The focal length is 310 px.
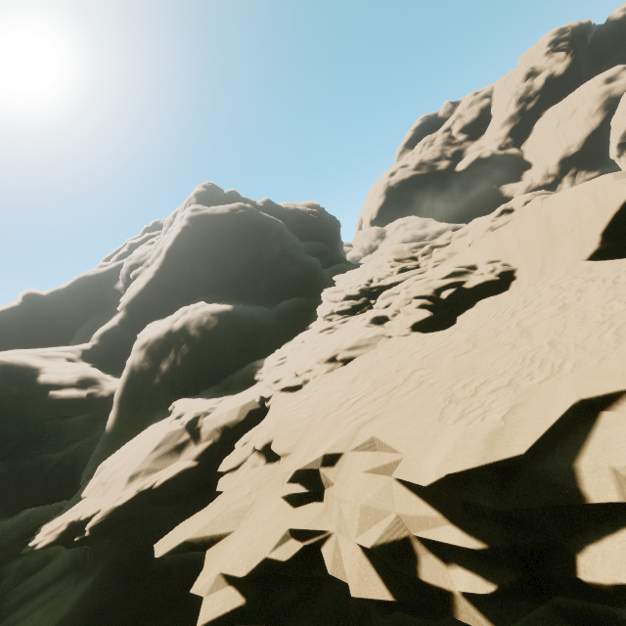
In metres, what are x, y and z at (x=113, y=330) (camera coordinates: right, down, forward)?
(-20.87, 1.79, 32.81)

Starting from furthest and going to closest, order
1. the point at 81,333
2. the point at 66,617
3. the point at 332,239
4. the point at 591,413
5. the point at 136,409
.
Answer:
the point at 332,239 → the point at 81,333 → the point at 136,409 → the point at 66,617 → the point at 591,413

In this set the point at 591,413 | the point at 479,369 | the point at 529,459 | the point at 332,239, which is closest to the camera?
the point at 529,459

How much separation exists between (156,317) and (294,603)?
1228 inches

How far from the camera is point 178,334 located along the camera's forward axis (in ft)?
79.0

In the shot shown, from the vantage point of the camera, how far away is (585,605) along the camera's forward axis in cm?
232

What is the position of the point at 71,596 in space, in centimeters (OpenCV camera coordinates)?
(-1027, 1206, 1334)

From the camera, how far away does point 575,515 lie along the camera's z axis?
190cm

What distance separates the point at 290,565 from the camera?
12.5 ft

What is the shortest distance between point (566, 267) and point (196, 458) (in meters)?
15.9

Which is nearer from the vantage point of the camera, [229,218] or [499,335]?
[499,335]

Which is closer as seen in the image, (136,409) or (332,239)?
(136,409)

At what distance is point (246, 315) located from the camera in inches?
1078

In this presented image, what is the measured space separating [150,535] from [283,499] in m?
13.7

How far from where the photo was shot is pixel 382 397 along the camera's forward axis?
5672mm

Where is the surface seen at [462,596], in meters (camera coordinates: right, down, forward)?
(1.06, 2.01, 2.22)

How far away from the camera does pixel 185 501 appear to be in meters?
14.3

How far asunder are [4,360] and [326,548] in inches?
1060

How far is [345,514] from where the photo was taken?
10.7 feet

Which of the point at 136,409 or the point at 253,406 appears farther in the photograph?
the point at 136,409

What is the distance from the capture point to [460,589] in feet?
7.30

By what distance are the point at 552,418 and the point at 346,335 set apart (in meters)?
11.6

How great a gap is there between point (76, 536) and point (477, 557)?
17.9 metres
